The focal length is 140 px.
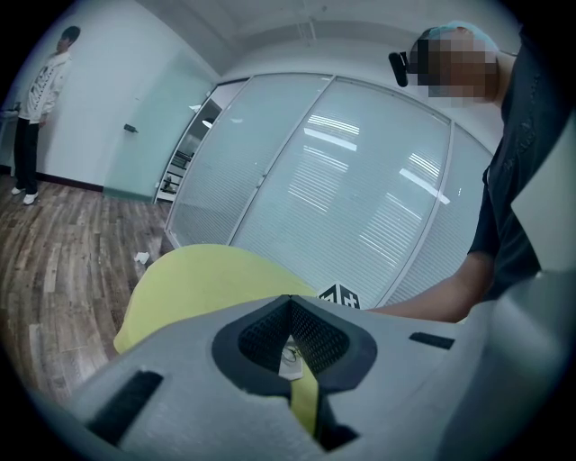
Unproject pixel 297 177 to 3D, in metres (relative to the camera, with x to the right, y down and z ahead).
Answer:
(0.063, -0.343, 0.878)

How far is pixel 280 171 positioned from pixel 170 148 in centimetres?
210.1

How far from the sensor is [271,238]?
2.986ft

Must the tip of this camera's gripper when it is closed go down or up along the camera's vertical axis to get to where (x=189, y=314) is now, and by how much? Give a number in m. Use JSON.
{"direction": "down", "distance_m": 0.159}

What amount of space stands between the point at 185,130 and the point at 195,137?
1.250ft

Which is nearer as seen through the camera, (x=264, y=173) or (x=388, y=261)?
(x=388, y=261)

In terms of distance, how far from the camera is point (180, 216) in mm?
1305

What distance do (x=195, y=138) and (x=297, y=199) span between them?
8.330 ft

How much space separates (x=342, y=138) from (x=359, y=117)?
9.46 inches

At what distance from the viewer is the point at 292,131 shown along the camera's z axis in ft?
2.980

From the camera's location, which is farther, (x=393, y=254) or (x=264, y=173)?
(x=264, y=173)

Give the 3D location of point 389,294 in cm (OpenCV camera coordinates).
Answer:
(58.5, 38.3, 63.5)

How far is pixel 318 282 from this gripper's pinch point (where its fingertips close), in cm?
75.3

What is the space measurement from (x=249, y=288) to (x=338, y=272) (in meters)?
0.520

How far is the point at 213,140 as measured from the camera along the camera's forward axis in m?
1.211

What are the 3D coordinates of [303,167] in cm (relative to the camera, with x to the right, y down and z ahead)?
(10.6, -41.1, 86.8)

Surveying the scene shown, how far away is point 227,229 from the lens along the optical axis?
1034 mm

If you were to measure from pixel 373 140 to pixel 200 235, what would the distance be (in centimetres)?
159.6

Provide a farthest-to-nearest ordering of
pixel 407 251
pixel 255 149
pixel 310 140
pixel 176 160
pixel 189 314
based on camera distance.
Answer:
pixel 176 160 → pixel 255 149 → pixel 310 140 → pixel 407 251 → pixel 189 314

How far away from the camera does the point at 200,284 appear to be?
365 mm

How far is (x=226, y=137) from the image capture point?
114.5 cm

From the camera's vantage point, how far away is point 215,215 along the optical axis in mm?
1092

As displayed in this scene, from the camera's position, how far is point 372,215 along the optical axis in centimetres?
71.2

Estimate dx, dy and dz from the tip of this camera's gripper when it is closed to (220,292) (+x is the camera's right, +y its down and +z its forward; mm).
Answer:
(-226, 150, 276)

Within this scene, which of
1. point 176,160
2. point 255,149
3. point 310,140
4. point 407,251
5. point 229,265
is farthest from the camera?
point 176,160

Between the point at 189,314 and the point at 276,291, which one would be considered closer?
the point at 189,314

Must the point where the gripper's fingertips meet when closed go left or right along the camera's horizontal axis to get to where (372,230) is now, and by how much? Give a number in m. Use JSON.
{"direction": "right", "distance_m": 0.474}
